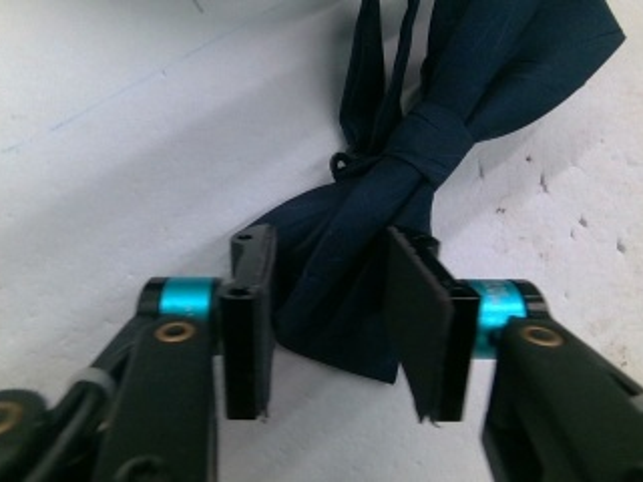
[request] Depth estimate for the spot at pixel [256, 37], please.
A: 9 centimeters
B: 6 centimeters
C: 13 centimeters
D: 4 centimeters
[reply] C: 13 centimeters
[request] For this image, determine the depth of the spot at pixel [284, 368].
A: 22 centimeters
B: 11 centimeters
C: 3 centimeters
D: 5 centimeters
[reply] B: 11 centimeters
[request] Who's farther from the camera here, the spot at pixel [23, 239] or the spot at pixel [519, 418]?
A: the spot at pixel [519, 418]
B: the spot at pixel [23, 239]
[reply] B: the spot at pixel [23, 239]
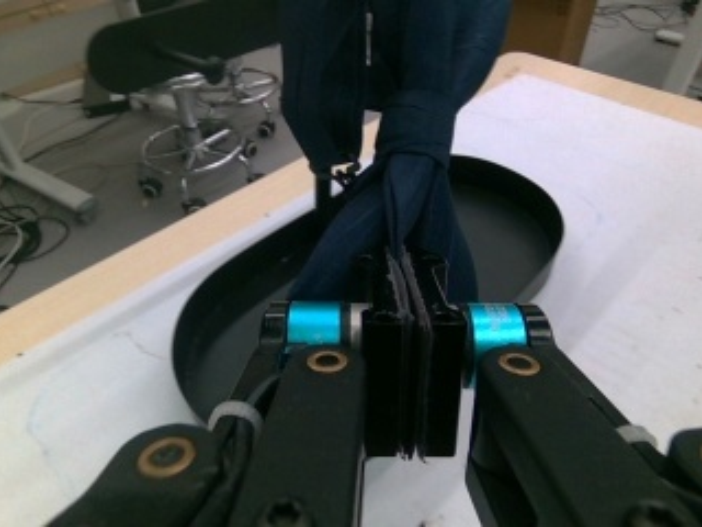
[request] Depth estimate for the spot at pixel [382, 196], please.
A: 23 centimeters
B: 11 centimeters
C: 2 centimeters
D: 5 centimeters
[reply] B: 11 centimeters
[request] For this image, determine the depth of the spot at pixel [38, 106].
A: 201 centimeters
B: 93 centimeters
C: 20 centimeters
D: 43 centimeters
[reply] A: 201 centimeters
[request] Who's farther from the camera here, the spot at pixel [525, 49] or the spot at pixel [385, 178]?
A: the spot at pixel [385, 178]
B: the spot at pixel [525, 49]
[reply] B: the spot at pixel [525, 49]
